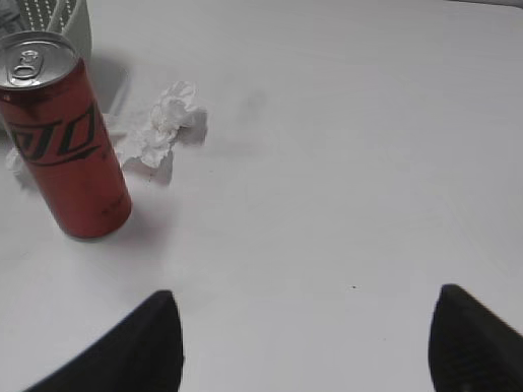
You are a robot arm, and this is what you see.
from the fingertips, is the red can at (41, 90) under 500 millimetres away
yes

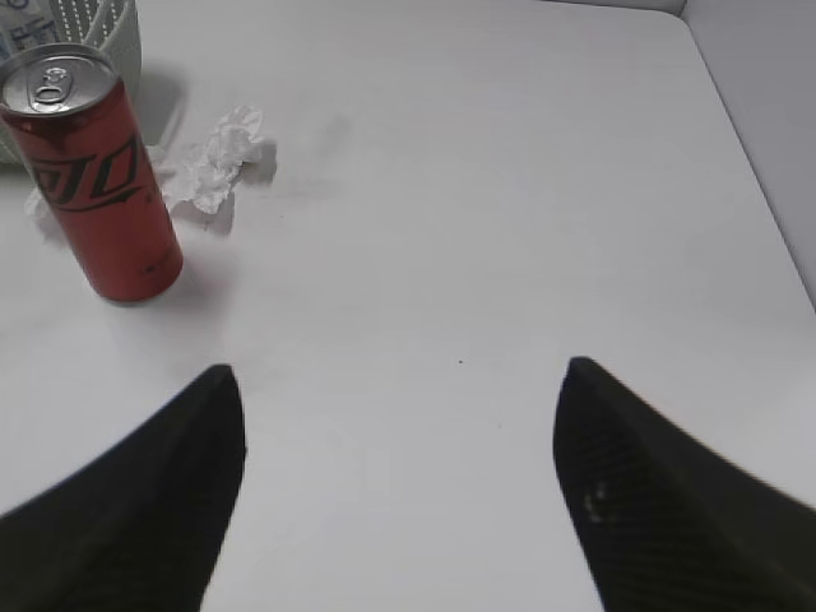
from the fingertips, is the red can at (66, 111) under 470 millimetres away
yes

